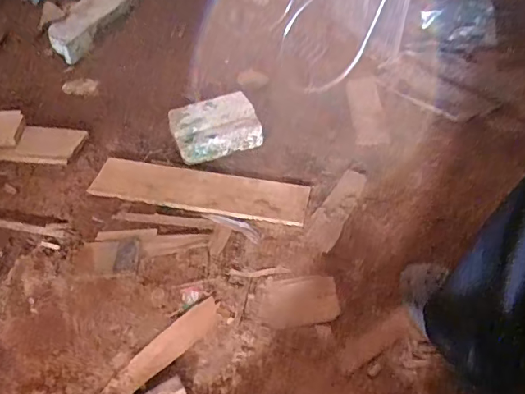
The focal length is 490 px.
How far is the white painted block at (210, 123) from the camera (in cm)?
100.2
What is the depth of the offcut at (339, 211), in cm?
90.6
